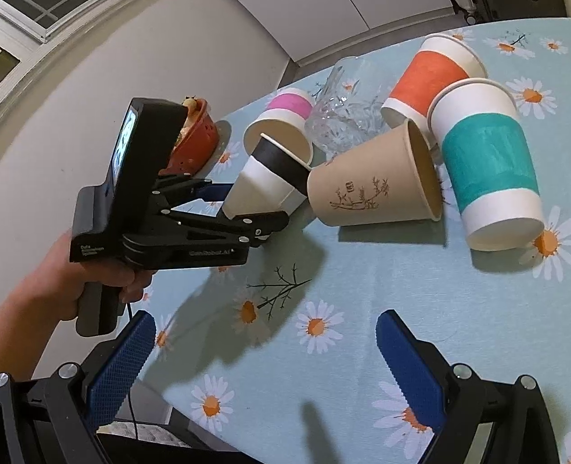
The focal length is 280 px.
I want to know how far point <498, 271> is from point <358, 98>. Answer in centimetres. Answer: 17.2 cm
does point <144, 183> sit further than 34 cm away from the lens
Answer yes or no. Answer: no
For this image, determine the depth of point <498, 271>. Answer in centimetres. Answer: 13.7 cm
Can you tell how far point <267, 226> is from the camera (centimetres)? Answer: 22.8 cm
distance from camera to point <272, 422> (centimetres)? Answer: 17.6 cm
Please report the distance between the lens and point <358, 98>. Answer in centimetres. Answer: 21.0 cm
